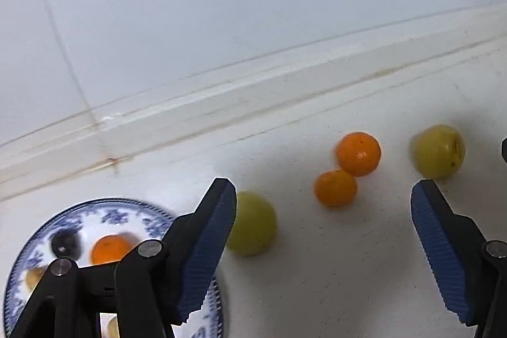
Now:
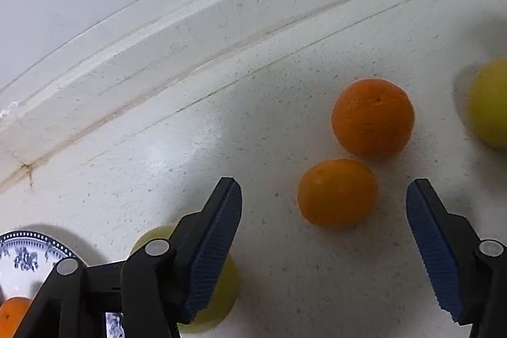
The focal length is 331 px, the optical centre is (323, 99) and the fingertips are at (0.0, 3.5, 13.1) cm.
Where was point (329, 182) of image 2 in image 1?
[331, 180]
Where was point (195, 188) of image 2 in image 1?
[250, 183]
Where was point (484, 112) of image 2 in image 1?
[421, 156]
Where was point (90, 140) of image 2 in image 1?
[170, 149]
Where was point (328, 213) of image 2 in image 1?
[330, 195]
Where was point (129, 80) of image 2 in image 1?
[207, 115]
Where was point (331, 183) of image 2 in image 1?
[332, 181]
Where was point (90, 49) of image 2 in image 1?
[184, 90]
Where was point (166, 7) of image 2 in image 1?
[239, 74]
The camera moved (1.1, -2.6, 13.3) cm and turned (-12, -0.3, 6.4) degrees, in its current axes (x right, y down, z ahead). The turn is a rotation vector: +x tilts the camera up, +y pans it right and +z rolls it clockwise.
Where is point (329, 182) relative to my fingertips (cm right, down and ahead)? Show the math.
Same point in image 1: (331, 180)
Lens distortion: small
Without the rotation = (331, 180) rotated by (12, 0.3, -6.4) degrees = (337, 108)
Parallax in y = 108 - 182 = -74 px
Pixels from centre = 108 - 99 = 9 px
Depth = (focal length * move down - pixels from centre * move ahead) / parallax = (331 * (-2.6) - 9 * 13.3) / (-74) = (-860.6 - 119.7) / (-74) = -980.3 / (-74) = 13.2 cm
Right of the camera = (x - centre x) * depth / focal length = (329 - 323) * 13.2 / 331 = 0.2 cm
Down from the camera = (y - centre y) * depth / focal length = (182 - 99) * 13.2 / 331 = 3.3 cm
From the fingertips = (right, down, depth) - fingertips = (0.2, 3.3, 13.2) - (0.0, 3.5, 13.1) = (0.2, -0.2, 0.1) cm
If I closed now, would that point be between the fingertips? yes
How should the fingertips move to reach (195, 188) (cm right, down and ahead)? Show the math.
Same point in image 1: (250, 183)
Lens distortion: noticeable, but triangulation still works here
Without the rotation = (250, 183) rotated by (12, 0.3, -6.4) degrees = (260, 119)
Parallax in y = 119 - 188 = -69 px
Pixels from centre = 119 - 99 = 20 px
Depth = (focal length * move down - pixels from centre * move ahead) / parallax = (331 * (-2.6) - 20 * 13.3) / (-69) = (-860.6 - 266) / (-69) = -1126.6 / (-69) = 16.3 cm
Right of the camera: about -6.9 cm
Down from the camera: about 4.8 cm
From the fingertips = (right, down, depth) - fingertips = (-6.9, 4.8, 16.3) - (0.0, 3.5, 13.1) = (-6.9, 1.3, 3.2) cm
If I closed now, would that point be between the fingertips? no
